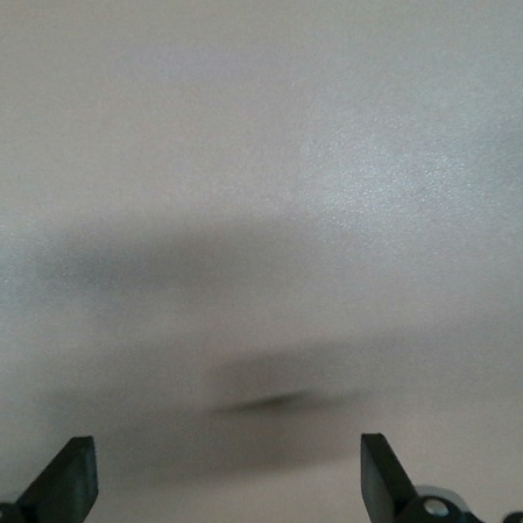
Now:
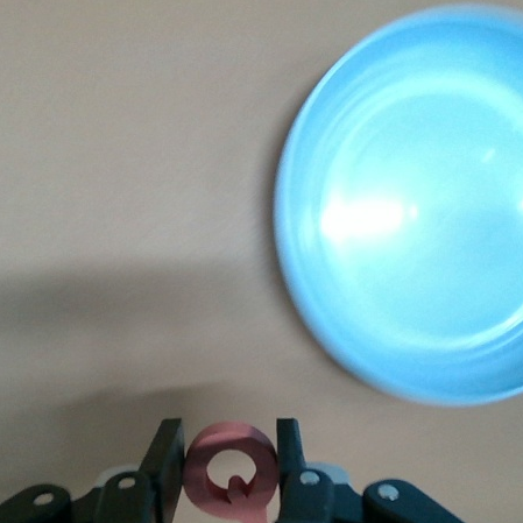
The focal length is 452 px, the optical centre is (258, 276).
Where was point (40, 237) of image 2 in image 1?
[398, 220]
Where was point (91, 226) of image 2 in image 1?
[456, 202]
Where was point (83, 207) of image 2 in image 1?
[445, 180]
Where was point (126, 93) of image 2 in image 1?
[490, 32]
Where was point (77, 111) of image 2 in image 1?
[433, 62]
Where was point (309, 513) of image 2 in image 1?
on the gripper
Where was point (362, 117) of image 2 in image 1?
out of view
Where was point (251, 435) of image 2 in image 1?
moved
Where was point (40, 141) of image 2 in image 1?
[392, 105]
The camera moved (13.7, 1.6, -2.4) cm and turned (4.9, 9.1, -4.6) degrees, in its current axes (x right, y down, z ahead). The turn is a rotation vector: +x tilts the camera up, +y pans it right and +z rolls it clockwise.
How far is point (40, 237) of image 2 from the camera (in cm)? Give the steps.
Match in image 1: (398, 220)
Lens distortion: small
With the camera's turn undone = (398, 220) rotated by (-4.9, -9.1, 4.6) degrees = (324, 268)
Parallax in x = 324 - 40 = 284 px
Pixels from centre = 324 - 258 = 66 px
Depth = (focal length · move right - pixels from centre · move ahead) / parallax = (452 · 13.7 - 66 · (-2.4)) / 284 = (6192.4 - (-158.4)) / 284 = 6350.8 / 284 = 22.4 cm
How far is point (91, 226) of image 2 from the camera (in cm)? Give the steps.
Match in image 1: (456, 202)
Lens distortion: small
With the camera's turn undone = (456, 202) rotated by (-4.9, -9.1, 4.6) degrees = (377, 256)
Parallax in x = 377 - 91 = 286 px
Pixels from centre = 377 - 258 = 119 px
Depth = (focal length · move right - pixels from centre · move ahead) / parallax = (452 · 13.7 - 119 · (-2.4)) / 286 = (6192.4 - (-285.6)) / 286 = 6478 / 286 = 22.7 cm
